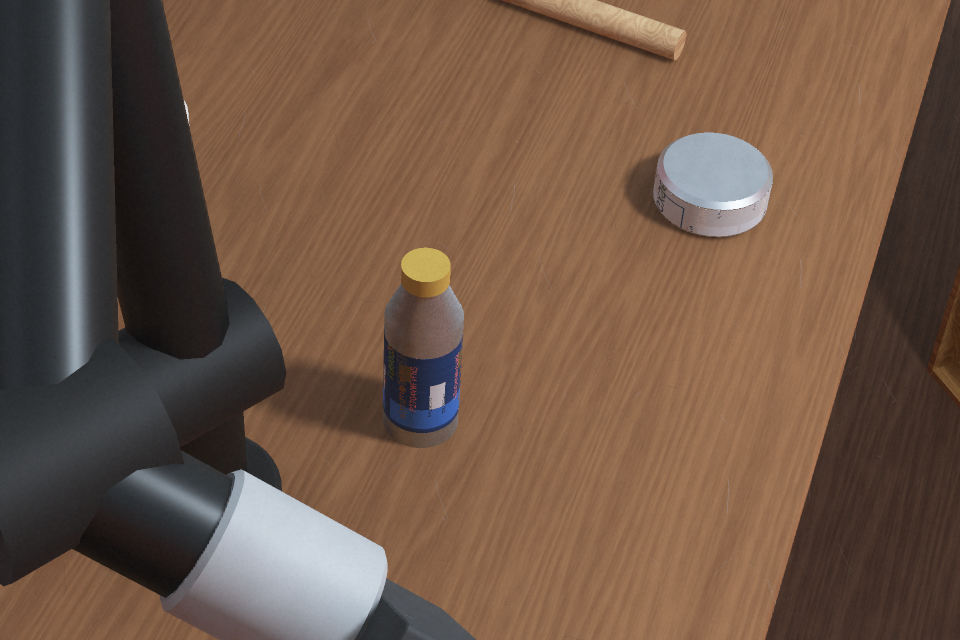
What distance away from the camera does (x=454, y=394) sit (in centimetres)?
121.4

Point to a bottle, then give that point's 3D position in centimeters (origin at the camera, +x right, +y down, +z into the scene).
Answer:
(422, 352), at (-3.5, 2.0, 116.9)

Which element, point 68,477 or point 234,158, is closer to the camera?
point 68,477

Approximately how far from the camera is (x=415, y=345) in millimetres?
1165

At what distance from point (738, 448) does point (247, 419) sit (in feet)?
1.06

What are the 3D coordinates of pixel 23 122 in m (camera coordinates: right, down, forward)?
(-0.190, -0.082, 0.790)

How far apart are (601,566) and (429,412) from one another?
0.15m

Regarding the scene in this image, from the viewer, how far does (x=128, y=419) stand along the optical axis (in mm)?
765

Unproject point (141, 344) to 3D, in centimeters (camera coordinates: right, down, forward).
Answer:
(-18.6, 1.3, 104.4)

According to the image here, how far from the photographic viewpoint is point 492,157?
1438 millimetres

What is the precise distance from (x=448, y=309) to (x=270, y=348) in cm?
13.7

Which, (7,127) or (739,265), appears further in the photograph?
(739,265)

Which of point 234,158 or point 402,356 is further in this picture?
point 234,158

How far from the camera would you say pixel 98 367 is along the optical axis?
77.2 centimetres

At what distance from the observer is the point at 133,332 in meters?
1.04

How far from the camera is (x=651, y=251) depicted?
137.4 centimetres

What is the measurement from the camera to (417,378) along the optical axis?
1186 mm

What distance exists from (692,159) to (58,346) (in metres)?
0.72
